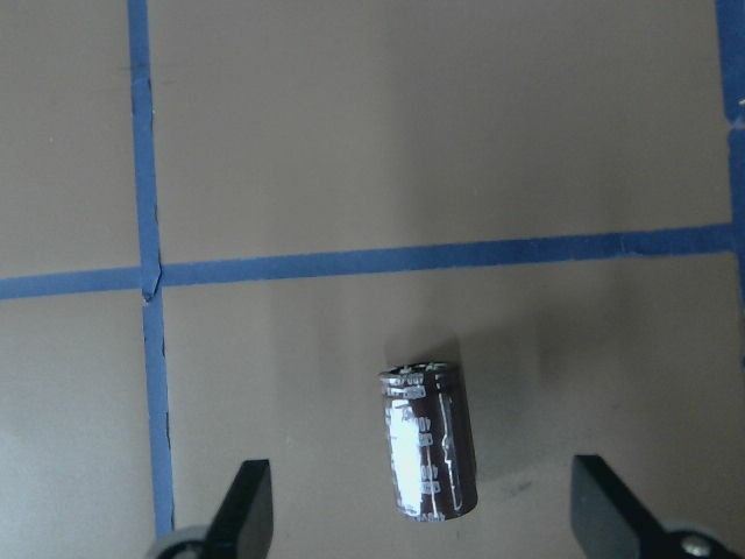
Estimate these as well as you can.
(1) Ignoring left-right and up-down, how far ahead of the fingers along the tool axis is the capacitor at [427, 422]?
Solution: Around 0.024m
